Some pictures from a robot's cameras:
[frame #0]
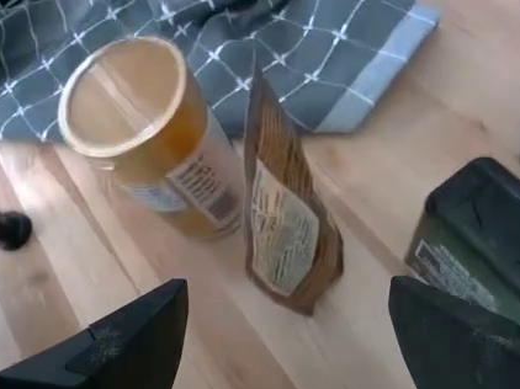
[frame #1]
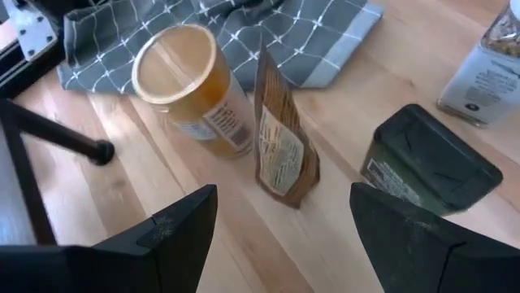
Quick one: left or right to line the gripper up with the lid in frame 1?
left
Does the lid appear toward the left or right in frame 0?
left
